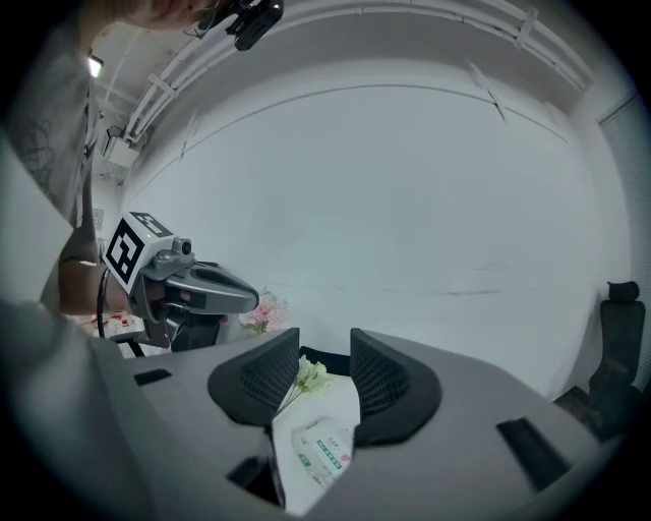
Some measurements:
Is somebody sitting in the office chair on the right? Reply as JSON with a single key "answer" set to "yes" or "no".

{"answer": "no"}

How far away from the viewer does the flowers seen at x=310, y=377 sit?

Approx. 37.5 centimetres.

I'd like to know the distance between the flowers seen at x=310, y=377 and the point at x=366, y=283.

Approx. 36.3 centimetres.

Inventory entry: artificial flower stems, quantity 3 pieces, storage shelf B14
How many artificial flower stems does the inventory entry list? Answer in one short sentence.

The entry lists 3 pieces.

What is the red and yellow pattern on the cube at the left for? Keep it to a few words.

The pattern is black and white, not red and yellow.

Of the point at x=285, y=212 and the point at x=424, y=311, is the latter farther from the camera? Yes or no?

No.

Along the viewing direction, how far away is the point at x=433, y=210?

Approx. 48.9 centimetres.

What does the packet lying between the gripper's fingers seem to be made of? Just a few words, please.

Thin, flexible plastic

